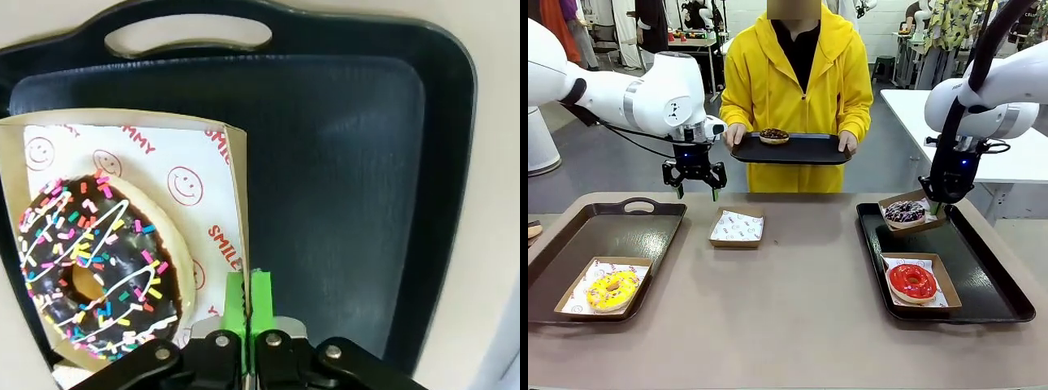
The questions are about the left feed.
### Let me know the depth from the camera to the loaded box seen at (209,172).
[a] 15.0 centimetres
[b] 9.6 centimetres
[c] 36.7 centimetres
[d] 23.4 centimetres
a

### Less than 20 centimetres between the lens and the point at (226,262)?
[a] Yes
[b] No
a

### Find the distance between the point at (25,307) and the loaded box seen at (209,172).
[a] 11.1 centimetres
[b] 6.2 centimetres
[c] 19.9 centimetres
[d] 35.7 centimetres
c

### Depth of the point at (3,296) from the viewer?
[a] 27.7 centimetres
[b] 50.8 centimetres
a

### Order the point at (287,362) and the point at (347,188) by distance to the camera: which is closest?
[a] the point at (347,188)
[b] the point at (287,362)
b

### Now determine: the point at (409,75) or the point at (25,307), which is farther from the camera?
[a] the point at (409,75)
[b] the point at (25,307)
b

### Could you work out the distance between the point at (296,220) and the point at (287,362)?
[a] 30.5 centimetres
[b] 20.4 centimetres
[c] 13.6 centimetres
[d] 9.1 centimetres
c

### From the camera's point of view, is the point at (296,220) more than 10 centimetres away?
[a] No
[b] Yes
b

